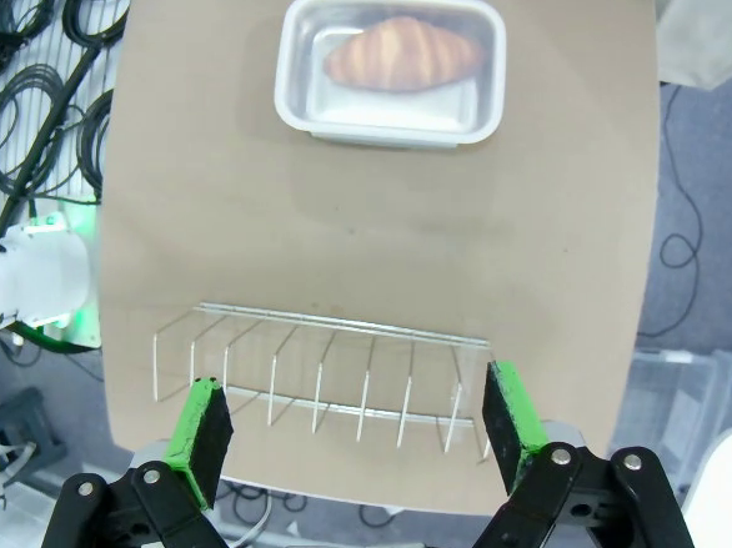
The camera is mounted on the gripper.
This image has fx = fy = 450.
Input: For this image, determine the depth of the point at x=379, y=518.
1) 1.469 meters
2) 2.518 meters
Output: 1)
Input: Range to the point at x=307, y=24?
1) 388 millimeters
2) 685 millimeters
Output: 1)
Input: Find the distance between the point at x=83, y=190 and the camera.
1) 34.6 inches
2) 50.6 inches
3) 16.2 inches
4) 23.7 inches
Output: 4)
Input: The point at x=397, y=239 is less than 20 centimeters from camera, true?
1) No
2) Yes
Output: 1)
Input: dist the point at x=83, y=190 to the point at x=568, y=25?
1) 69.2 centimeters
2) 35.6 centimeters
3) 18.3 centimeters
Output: 1)
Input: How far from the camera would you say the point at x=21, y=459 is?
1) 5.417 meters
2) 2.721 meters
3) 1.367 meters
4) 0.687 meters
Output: 3)
